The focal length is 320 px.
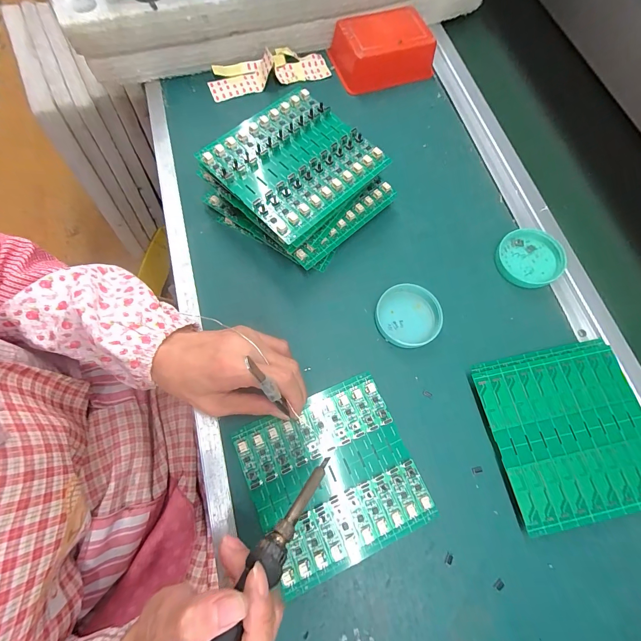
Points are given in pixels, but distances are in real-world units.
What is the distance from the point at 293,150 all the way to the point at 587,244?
50.8 cm

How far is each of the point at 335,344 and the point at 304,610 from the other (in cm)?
21.4

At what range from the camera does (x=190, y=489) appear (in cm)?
37.0

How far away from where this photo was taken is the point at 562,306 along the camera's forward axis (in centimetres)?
33.9

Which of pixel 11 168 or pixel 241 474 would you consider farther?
pixel 11 168

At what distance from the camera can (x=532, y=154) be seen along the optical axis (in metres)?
0.552

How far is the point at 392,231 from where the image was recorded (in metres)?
0.364

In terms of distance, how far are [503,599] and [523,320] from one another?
0.245 meters

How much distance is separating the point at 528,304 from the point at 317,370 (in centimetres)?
23.6

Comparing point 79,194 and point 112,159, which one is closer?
point 112,159

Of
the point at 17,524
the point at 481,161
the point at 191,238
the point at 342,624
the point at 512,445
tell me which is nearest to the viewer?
the point at 17,524

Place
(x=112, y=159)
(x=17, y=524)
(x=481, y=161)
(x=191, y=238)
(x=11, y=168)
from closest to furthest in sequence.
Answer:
1. (x=17, y=524)
2. (x=191, y=238)
3. (x=481, y=161)
4. (x=112, y=159)
5. (x=11, y=168)

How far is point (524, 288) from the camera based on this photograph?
34.4 centimetres

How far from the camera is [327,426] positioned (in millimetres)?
292

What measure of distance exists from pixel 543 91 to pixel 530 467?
569 mm

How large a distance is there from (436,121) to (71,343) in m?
0.483

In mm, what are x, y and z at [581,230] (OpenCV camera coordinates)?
(433, -150, 531)

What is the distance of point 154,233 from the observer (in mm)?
1036

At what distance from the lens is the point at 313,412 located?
29.4 centimetres

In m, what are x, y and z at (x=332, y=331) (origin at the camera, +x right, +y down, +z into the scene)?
(0.012, 0.011, 0.322)

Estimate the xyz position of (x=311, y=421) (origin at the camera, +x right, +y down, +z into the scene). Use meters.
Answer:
(-0.008, 0.092, 0.292)

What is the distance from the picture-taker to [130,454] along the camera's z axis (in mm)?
353

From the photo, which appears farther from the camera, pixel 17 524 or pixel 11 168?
pixel 11 168
